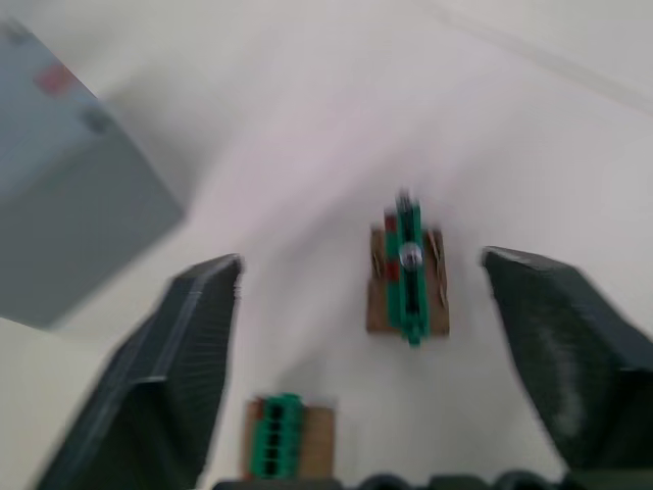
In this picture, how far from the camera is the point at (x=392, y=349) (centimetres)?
13.1
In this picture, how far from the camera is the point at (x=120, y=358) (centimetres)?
6.3
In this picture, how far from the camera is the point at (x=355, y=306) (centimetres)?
13.9
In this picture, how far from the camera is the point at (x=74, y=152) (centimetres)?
11.3
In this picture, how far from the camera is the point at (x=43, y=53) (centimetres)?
13.6
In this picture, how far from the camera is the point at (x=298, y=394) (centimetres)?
12.8
